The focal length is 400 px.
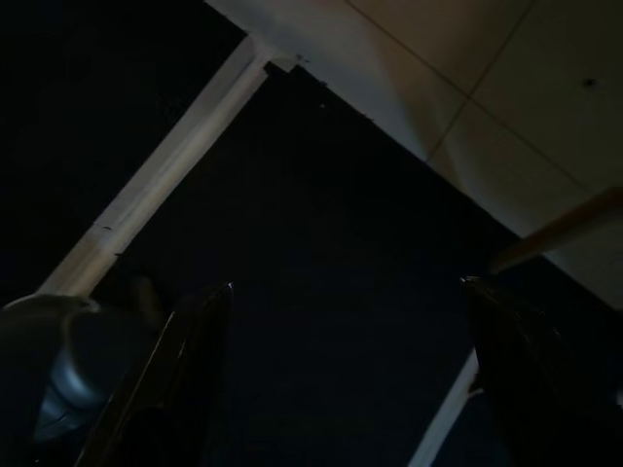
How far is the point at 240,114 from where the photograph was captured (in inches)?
25.90

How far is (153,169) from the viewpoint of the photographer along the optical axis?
63.2cm

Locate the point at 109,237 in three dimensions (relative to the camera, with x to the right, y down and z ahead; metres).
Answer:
(-0.314, 0.014, 0.612)

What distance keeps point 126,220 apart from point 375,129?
1.447 ft

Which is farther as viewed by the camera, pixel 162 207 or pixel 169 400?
pixel 162 207

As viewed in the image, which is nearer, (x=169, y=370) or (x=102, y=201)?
(x=169, y=370)

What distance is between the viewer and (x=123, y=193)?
0.62 meters

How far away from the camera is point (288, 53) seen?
68.2cm

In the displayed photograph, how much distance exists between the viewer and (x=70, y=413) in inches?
10.97

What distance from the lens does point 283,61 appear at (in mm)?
678

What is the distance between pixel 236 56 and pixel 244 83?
1.78 inches

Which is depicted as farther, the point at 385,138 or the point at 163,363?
the point at 385,138

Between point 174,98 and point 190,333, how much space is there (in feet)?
2.14

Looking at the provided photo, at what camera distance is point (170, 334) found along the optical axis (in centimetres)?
8.0

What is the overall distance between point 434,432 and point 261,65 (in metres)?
0.67

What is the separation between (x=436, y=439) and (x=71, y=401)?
55.4 centimetres

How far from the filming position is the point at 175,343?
0.254 ft

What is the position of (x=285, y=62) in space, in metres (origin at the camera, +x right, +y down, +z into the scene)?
(-0.045, -0.285, 0.678)

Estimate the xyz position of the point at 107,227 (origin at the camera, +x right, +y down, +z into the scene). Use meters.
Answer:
(-0.317, -0.002, 0.613)

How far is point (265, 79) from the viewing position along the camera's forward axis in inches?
26.46

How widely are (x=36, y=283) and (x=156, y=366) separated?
2.135 feet
